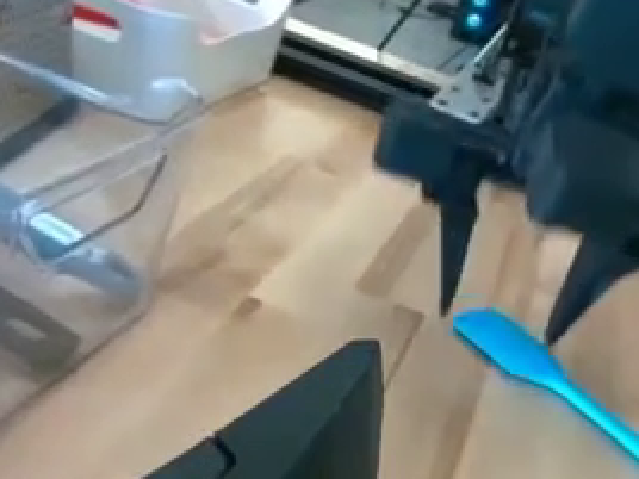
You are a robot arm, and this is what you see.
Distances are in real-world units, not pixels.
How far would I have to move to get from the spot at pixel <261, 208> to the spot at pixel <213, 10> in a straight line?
around 273 mm
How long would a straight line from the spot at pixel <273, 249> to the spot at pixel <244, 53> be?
around 227 mm
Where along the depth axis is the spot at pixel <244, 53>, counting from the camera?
around 628 mm
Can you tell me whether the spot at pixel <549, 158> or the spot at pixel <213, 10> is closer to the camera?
the spot at pixel <549, 158>
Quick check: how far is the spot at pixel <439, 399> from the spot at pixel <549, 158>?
around 132 mm
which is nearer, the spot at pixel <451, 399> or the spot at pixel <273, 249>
the spot at pixel <451, 399>
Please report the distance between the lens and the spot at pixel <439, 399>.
around 372 mm
